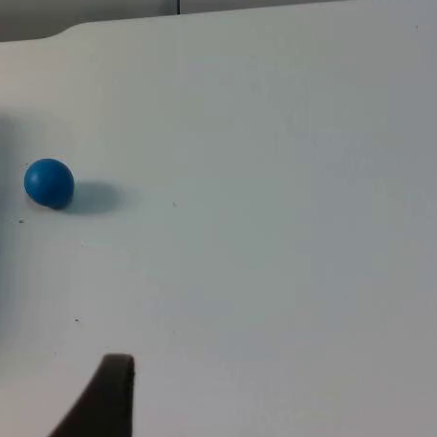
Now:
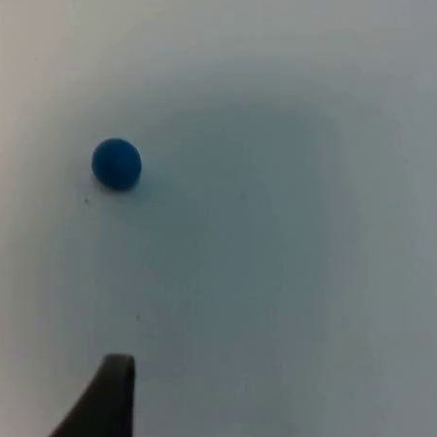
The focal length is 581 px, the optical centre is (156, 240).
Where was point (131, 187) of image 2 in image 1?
[66, 205]
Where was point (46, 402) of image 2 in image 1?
out of view
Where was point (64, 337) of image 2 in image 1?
[3, 350]
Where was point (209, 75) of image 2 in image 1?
[136, 104]
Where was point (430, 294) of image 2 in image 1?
[359, 276]
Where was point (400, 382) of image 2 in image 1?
[340, 358]
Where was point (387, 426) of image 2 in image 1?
[333, 400]
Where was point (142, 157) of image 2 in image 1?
[75, 174]
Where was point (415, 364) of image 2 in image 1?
[353, 340]
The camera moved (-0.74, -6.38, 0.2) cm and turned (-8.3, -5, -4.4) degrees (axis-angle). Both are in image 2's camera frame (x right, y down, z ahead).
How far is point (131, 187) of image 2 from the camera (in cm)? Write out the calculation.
Same point in image 1: (66, 205)
Lens distortion: small
With the camera's turn undone = (66, 205) rotated by (8.3, 5, 4.4) degrees = (122, 115)
Shift in y = 115 - 187 = -72 px
Pixels from centre = 115 - 240 = -125 px
Depth = (focal length * move down - pixels from centre * move ahead) / shift = (581 * (-6.38) - (-125) * 0.2) / (-72) = (-3706.78 - (-25)) / (-72) = -3681.78 / (-72) = 51.1 cm
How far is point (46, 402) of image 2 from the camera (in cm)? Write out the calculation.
Same point in image 1: out of view, so can't triangulate
Depth ≈ 41.7 cm
